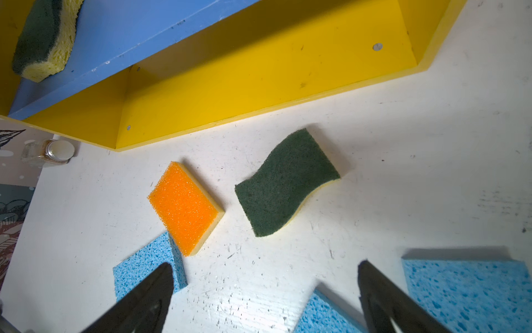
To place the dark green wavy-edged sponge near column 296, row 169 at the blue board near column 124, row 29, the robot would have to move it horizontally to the left in the image.
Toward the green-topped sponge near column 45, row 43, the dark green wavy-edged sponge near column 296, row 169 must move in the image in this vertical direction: up.
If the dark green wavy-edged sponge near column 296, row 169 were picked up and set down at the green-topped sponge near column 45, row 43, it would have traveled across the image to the left.
